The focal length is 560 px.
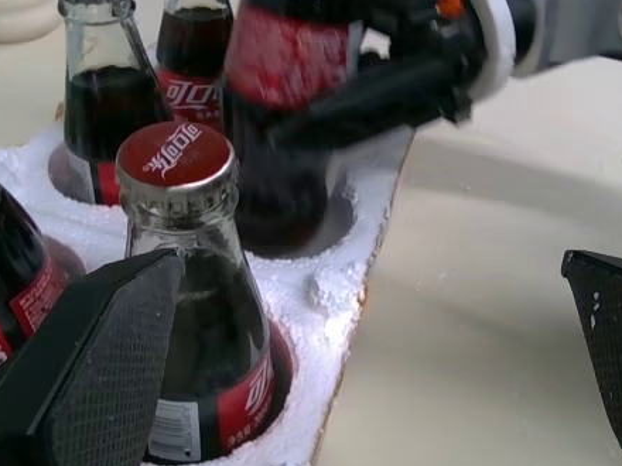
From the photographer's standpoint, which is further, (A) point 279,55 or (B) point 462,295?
(B) point 462,295

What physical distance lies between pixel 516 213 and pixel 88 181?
29.9 cm

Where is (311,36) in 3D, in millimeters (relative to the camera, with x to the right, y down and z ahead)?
(0, -71, 199)

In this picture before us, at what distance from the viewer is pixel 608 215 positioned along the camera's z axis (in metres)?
0.42

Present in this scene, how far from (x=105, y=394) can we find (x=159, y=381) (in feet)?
0.06

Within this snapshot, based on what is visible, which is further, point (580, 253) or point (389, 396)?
point (389, 396)

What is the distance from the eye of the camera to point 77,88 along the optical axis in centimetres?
22.8

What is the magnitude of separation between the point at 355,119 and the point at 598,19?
0.13m

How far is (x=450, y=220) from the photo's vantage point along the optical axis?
1.297 feet

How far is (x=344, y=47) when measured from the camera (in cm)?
20.6

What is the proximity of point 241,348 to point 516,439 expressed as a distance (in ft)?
0.60

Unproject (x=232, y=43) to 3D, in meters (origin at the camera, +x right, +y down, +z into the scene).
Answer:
(-0.030, -0.074, 0.218)

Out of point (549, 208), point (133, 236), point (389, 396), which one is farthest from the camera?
point (549, 208)

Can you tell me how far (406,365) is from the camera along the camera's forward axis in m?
0.30

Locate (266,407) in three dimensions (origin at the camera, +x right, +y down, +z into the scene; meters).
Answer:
(-0.014, 0.056, 0.180)

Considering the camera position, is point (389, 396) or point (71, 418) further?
point (389, 396)

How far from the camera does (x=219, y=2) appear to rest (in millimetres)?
292

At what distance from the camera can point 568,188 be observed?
44.0 centimetres

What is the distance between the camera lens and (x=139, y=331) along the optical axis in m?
0.08

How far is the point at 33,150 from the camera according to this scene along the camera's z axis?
257 mm

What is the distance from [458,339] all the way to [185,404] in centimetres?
19.9

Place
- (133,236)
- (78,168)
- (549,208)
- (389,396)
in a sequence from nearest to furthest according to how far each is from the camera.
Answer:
(133,236), (78,168), (389,396), (549,208)

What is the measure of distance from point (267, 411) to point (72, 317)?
0.398ft
